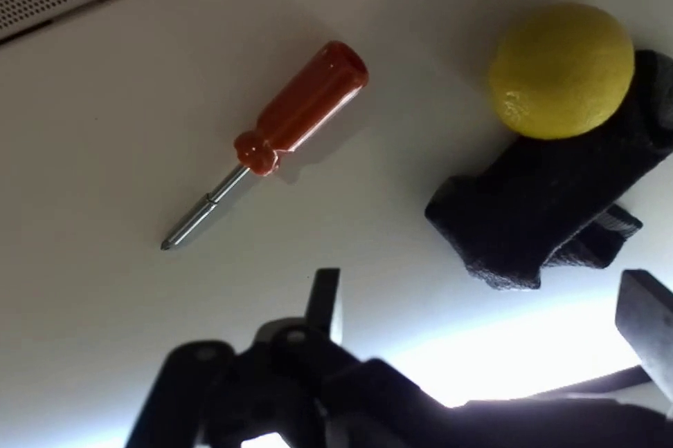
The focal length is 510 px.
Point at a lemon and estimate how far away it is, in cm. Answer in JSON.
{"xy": [562, 71], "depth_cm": 24.1}
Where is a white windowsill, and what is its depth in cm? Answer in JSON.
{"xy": [116, 150], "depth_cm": 30.0}
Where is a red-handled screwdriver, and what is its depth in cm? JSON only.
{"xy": [310, 101], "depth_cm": 26.5}
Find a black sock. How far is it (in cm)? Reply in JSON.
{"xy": [540, 191], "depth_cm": 30.7}
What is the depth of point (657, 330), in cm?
13.7
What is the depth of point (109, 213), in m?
0.327
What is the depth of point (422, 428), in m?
0.080
